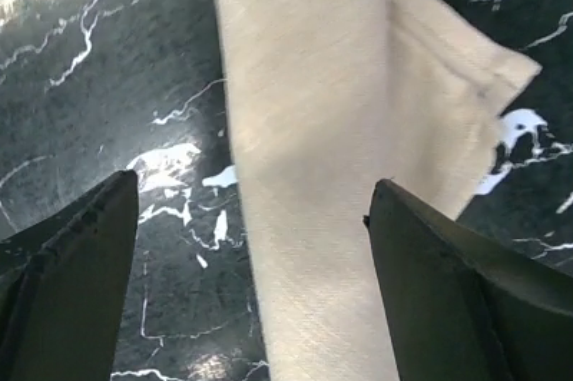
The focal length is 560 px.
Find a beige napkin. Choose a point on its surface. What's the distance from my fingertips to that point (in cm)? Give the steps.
Where the fingertips would meet: at (246, 192), depth: about 14.9 cm
Beige napkin: at (360, 83), depth: about 18.3 cm
Ahead = object depth - fingertip depth = 18.3 - 14.9 = 3.4 cm
Right of the fingertips: about 3.7 cm
Down from the fingertips: about -3.1 cm
Straight-line distance = sqrt(ahead^2 + right^2 + down^2) = sqrt(3.4^2 + 3.7^2 + (-3.1)^2) = 5.9 cm
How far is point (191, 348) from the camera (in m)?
0.232
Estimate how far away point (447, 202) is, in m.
0.206
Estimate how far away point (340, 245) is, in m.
0.187
